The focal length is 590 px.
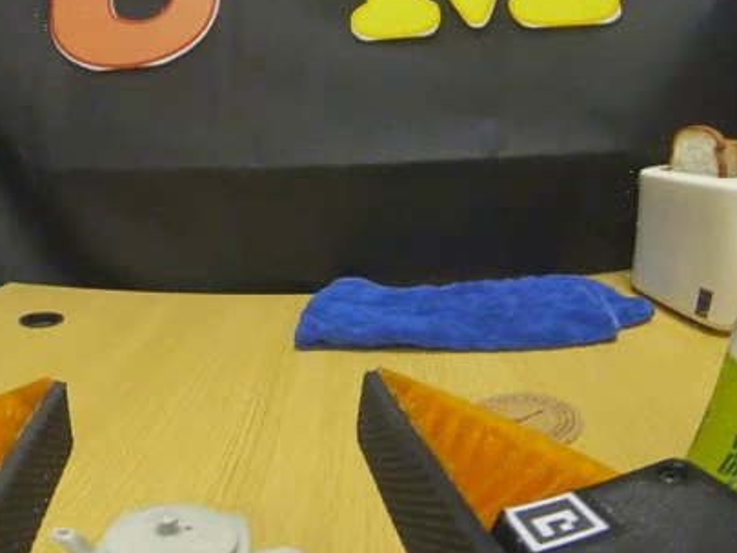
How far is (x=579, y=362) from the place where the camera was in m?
0.486

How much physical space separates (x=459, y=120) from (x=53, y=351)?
1.697 feet

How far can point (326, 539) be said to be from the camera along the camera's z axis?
0.289m

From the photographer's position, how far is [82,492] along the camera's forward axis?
0.308 m

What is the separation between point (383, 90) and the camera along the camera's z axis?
2.096ft

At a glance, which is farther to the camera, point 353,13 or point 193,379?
point 353,13

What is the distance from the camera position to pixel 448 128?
64.1 cm

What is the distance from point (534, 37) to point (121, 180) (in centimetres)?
55.6

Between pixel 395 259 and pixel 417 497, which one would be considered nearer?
pixel 417 497

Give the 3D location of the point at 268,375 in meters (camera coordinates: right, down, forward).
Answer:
(-0.082, 0.100, 0.498)

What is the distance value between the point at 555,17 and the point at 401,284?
0.401 metres

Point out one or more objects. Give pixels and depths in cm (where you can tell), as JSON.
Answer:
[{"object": "blue cloth", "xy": [472, 311], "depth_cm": 57.5}, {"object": "coaster", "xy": [532, 415]}, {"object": "wooden table", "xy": [208, 390], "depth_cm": 46.4}]

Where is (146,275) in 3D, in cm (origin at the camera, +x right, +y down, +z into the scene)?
(-29.6, 0.5, 74.5)

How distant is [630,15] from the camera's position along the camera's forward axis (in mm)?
573

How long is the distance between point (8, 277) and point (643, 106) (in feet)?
3.026

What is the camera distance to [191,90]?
0.661 m

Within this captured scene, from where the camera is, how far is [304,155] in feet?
2.181

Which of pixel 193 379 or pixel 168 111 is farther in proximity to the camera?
pixel 168 111
